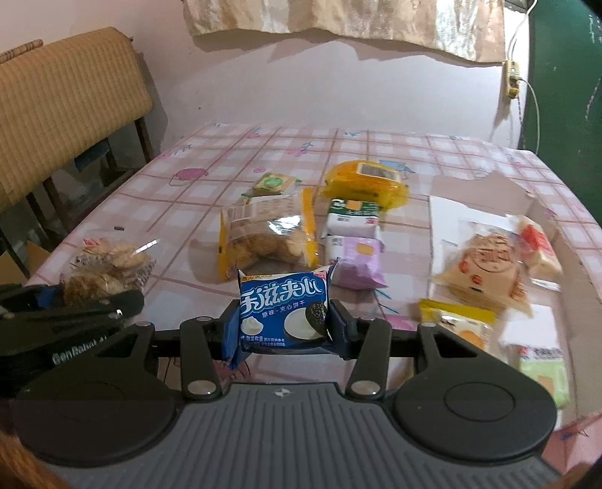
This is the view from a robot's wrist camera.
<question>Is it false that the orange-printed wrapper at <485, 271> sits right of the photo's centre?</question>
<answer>no</answer>
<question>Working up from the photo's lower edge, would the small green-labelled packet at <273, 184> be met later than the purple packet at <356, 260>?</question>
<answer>yes</answer>
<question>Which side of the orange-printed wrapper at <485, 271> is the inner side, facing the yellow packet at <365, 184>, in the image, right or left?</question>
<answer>left</answer>
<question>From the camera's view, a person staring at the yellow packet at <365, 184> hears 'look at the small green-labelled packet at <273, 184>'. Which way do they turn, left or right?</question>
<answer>left</answer>
